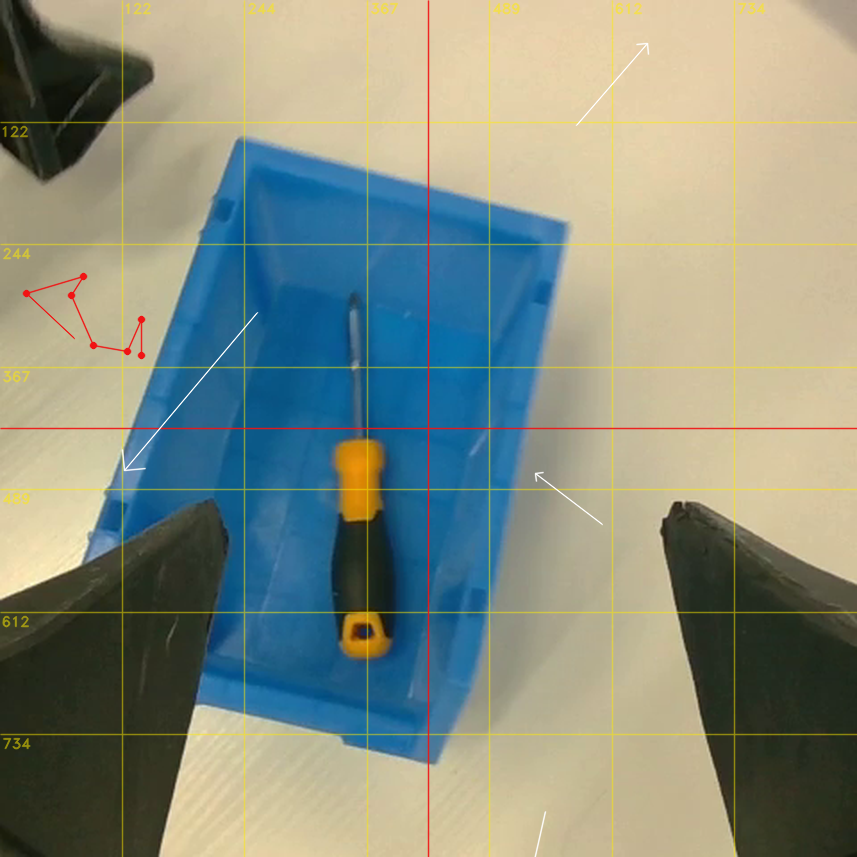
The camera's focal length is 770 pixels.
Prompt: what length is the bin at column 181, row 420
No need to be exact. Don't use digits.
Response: Twenty-five centimetres

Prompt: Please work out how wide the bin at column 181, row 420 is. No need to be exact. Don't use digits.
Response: Fifteen centimetres

